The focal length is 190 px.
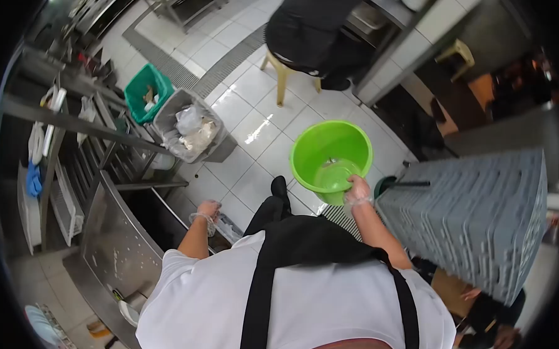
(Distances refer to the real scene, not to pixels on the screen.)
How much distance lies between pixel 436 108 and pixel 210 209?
7.042ft

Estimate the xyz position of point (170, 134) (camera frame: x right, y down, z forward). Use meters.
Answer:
(-0.622, -0.224, 0.952)

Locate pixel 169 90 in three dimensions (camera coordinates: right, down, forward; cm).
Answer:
(-67.8, -51.4, 94.9)

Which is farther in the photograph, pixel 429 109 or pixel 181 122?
pixel 429 109

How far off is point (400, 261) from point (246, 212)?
1168mm

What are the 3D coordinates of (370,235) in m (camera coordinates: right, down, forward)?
(0.239, 0.160, 0.446)

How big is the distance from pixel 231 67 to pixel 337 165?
4.196 feet

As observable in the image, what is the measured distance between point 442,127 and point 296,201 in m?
1.560

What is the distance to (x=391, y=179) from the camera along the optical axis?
1.352 meters

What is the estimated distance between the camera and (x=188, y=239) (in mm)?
453

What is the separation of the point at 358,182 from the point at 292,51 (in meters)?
0.759

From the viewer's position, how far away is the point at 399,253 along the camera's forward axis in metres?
0.373

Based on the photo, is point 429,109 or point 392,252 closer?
point 392,252

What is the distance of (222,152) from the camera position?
4.639 feet

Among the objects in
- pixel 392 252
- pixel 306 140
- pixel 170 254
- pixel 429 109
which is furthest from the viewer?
pixel 429 109

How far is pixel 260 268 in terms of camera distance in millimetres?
206

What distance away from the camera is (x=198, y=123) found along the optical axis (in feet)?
3.418

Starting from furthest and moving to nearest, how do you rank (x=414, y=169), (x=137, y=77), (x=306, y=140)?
(x=414, y=169) > (x=137, y=77) > (x=306, y=140)

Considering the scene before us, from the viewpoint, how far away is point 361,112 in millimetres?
1437

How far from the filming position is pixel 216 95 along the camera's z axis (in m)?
1.453

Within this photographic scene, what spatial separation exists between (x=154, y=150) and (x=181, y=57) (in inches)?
43.92

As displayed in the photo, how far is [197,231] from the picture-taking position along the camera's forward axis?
19.56 inches

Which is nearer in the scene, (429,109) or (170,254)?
(170,254)
